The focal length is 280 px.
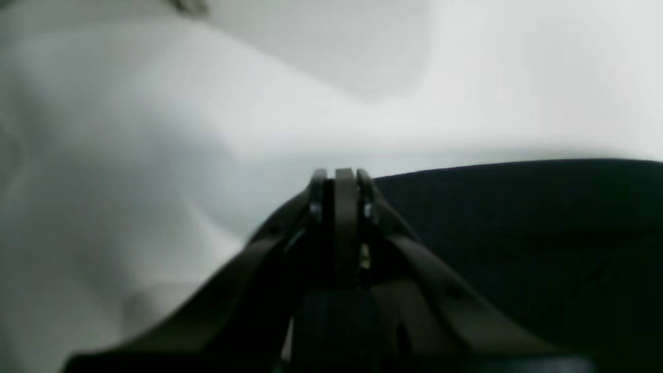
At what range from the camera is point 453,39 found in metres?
0.24

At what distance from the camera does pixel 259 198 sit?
0.667 feet

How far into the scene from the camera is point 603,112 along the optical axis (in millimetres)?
238

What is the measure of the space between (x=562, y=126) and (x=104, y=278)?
14.34 inches

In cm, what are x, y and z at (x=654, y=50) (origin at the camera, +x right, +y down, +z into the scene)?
(28.9, -12.7, 24.8)

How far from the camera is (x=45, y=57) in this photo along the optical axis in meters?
0.21

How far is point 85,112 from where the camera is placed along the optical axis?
0.681ft

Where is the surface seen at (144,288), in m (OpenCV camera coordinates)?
(-0.128, 0.066, 0.186)

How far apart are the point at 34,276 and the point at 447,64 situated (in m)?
0.34

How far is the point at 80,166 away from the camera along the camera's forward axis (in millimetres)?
200

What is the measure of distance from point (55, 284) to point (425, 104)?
0.29 metres

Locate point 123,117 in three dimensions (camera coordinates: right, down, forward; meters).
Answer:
(-0.160, -0.054, 0.209)

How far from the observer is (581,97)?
0.24 meters

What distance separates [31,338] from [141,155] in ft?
0.44

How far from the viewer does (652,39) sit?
24.9 cm

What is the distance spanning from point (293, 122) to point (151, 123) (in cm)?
10.6

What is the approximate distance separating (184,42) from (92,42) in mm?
71

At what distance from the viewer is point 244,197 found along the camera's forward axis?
0.20m
